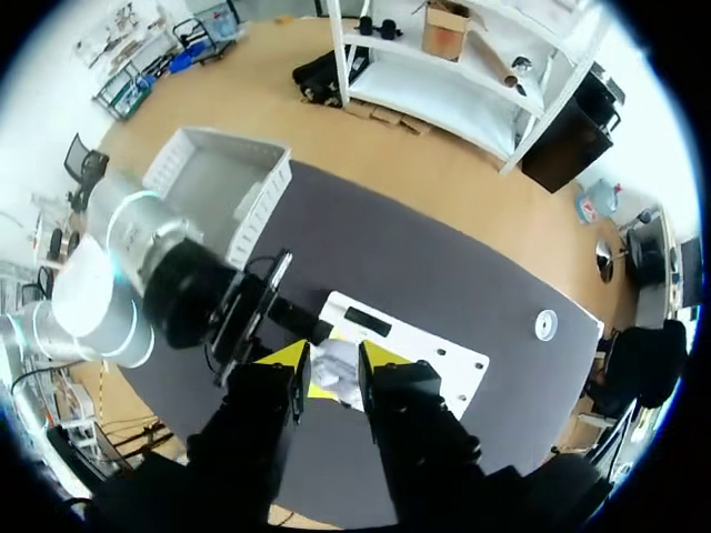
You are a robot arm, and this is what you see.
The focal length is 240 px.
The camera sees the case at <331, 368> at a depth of 145 mm.
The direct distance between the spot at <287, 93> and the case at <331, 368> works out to 1927 mm.
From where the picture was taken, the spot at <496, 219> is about 1132 mm away.
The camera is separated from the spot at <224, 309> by 169 mm.
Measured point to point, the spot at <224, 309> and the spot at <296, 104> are 1717 mm apart.
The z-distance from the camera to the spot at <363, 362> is 96 mm.
